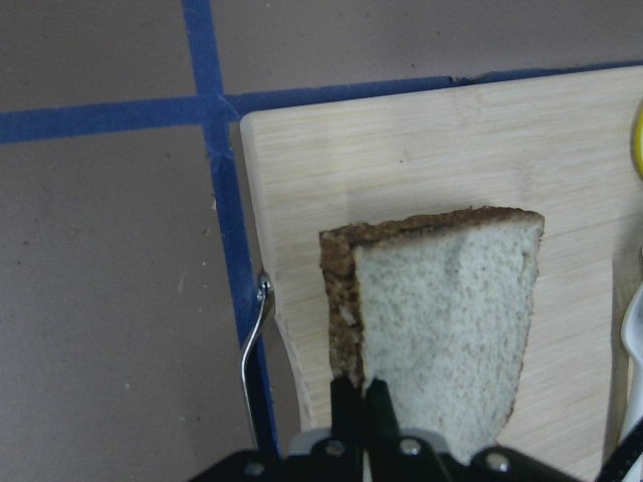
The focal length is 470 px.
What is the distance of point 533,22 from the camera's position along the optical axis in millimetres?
216

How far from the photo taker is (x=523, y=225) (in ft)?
0.606

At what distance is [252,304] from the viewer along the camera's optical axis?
19.2cm

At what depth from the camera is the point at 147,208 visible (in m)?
0.173

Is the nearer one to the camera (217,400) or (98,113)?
(98,113)

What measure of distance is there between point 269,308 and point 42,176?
94mm

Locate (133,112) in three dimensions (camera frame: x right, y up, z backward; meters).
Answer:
(-0.068, 0.046, -0.166)

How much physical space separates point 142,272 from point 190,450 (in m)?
0.078

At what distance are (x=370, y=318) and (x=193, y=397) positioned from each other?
0.286 ft

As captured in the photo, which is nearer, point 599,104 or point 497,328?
point 497,328

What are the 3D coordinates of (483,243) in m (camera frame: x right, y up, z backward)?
(0.061, -0.001, -0.177)

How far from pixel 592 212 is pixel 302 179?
14.6cm

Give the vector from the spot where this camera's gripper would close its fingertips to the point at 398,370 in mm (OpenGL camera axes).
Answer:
(14, 13, -1)

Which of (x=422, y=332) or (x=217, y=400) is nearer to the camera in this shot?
(x=422, y=332)

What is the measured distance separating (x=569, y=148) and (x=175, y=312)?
0.616ft

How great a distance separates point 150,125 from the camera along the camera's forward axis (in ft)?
0.553

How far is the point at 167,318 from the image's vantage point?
7.16 inches

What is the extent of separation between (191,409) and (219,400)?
1.2 centimetres

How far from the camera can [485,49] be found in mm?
209

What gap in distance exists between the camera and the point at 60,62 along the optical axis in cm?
15.6

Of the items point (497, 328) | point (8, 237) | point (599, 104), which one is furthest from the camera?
point (599, 104)

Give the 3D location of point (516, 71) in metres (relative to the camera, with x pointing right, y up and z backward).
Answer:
(0.090, 0.079, -0.217)

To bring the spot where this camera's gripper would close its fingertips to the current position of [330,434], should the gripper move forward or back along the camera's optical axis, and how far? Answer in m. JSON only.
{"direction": "back", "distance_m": 0.039}

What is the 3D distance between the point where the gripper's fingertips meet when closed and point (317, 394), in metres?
0.037

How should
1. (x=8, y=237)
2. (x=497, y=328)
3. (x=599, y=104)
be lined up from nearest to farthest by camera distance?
1. (x=8, y=237)
2. (x=497, y=328)
3. (x=599, y=104)

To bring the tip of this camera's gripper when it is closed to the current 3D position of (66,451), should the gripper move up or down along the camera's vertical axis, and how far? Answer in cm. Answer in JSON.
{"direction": "down", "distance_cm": 2.3}

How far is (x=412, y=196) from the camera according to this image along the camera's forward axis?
19.3 cm
